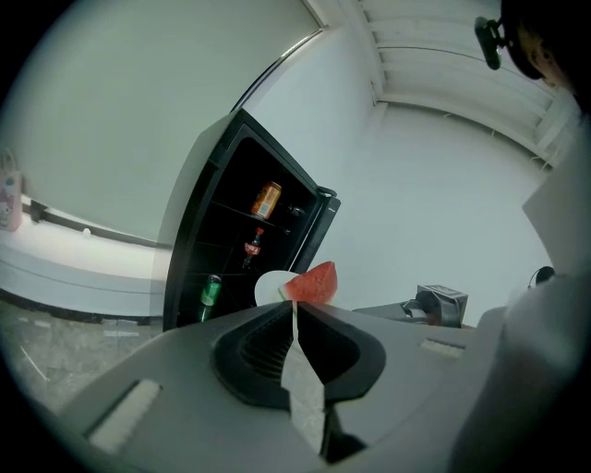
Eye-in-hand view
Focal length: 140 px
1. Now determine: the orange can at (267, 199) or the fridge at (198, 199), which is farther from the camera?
the orange can
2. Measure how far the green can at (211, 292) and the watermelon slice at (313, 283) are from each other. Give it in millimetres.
481 millimetres
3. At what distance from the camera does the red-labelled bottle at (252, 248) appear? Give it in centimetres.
46.6 centimetres
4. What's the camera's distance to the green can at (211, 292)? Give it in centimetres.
45.3 centimetres
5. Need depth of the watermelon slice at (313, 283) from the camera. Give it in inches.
5.7 inches
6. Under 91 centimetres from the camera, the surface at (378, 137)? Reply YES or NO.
NO
